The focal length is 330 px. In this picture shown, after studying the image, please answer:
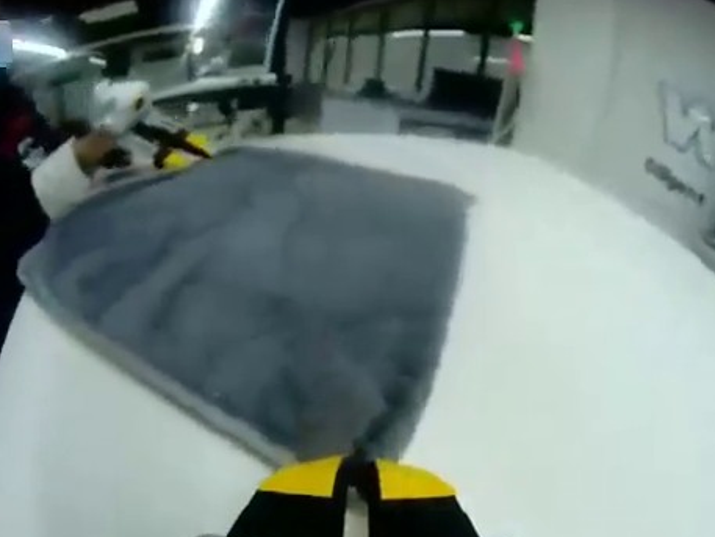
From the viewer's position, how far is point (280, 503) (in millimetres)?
69

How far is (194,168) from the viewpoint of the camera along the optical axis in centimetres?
41.1

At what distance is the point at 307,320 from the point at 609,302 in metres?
0.27

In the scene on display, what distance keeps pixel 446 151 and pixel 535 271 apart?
514 millimetres

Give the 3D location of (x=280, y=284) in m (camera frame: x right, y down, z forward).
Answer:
(-0.047, 0.009, 0.199)

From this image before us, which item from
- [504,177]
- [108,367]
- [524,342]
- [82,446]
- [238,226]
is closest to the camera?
[82,446]

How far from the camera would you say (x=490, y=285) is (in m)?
0.23

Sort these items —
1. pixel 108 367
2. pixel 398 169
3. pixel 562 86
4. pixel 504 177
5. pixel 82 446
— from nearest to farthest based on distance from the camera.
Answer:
1. pixel 82 446
2. pixel 108 367
3. pixel 398 169
4. pixel 504 177
5. pixel 562 86

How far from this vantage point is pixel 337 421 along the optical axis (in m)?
0.12

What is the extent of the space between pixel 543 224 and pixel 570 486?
351 mm

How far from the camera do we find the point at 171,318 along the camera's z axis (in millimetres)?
162

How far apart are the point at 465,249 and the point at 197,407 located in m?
0.24

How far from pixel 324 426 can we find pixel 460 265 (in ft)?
0.57

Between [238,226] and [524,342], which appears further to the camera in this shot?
[238,226]

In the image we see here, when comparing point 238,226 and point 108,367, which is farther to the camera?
point 238,226

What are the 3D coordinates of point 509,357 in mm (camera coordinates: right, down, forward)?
(88, 49, 172)

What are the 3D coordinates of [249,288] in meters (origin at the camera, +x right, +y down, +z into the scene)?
(-0.064, 0.011, 0.191)

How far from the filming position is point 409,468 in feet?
0.29

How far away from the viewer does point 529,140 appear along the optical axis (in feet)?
7.54

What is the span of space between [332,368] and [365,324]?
0.123 feet

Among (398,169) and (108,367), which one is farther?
(398,169)

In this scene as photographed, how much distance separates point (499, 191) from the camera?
0.47m

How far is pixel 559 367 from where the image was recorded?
16.9cm
